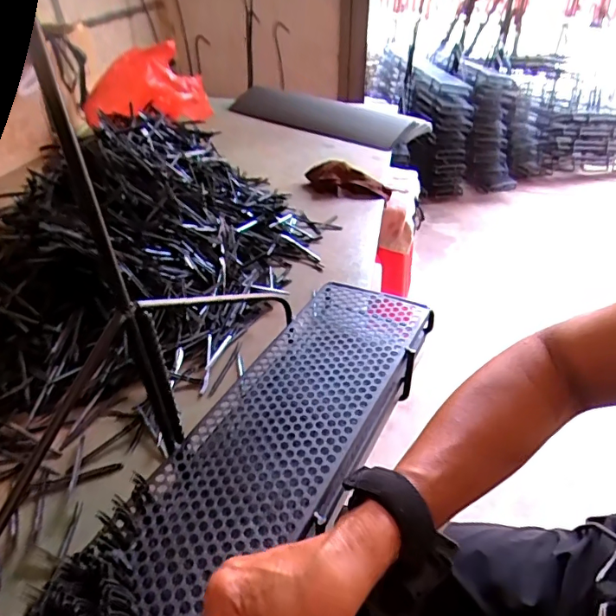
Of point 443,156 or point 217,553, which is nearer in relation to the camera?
point 217,553

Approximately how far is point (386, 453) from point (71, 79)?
1238 millimetres

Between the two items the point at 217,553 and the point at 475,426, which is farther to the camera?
the point at 217,553

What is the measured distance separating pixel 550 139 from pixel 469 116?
0.673 metres

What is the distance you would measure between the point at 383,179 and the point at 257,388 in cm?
92.9

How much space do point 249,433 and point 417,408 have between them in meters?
0.948

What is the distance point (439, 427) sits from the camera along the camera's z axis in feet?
1.082

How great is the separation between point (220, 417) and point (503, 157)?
1.949 m

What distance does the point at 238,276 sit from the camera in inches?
30.14

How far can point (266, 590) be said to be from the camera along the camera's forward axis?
25.7 cm

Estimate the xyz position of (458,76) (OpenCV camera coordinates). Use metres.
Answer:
(0.550, -0.844, 1.768)

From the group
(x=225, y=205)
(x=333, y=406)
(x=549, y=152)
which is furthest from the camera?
(x=549, y=152)

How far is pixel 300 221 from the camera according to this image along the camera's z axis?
0.921m

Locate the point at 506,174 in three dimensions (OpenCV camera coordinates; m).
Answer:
(0.849, -0.571, 2.073)

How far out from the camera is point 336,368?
0.515m

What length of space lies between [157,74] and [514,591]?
1232 mm

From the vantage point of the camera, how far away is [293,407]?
1.570 feet

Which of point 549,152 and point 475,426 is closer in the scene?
point 475,426

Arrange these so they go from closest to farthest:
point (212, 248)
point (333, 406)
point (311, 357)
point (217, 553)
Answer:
point (217, 553), point (333, 406), point (311, 357), point (212, 248)

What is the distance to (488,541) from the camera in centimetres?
48.8

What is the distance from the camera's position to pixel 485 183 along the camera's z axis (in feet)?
6.697

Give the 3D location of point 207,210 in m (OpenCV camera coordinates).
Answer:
(-0.169, -0.164, 0.816)

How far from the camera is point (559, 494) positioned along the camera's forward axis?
1.048m
